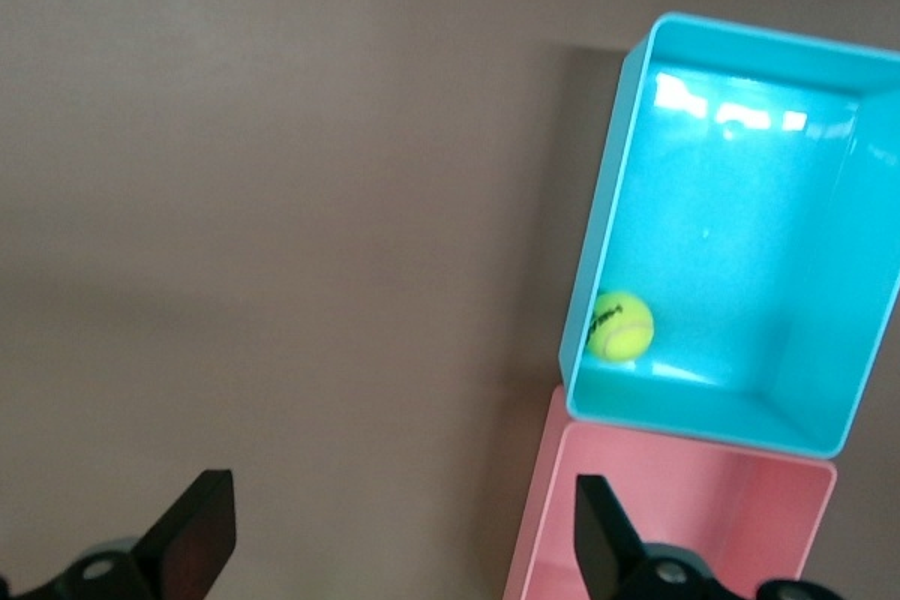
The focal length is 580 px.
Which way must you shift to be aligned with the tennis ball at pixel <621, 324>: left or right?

right

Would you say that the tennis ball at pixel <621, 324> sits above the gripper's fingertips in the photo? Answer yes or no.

yes

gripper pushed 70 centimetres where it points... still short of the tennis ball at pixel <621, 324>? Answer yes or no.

no

